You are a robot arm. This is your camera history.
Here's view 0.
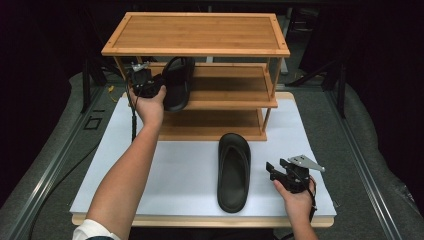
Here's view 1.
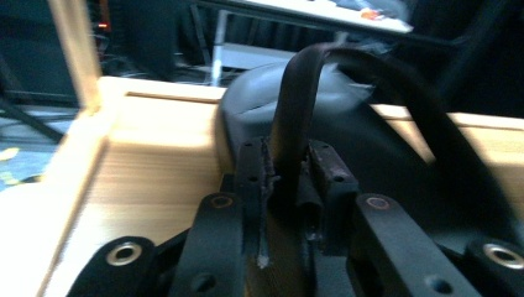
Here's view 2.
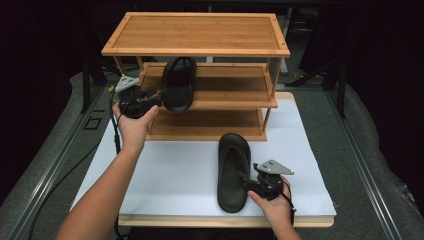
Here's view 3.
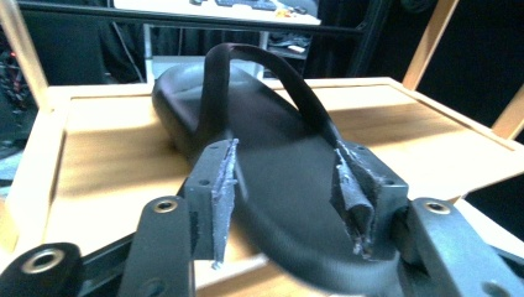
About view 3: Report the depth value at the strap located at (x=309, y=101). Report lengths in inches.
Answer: The depth is 8.6 inches.
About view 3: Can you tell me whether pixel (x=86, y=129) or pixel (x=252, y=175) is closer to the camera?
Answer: It's pixel (x=252, y=175).
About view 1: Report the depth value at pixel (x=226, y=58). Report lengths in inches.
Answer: 64.7 inches or so.
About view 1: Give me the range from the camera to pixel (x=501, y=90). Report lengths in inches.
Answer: About 41.4 inches from the camera.
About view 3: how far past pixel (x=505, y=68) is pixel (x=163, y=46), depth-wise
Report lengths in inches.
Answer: 41.7 inches farther.
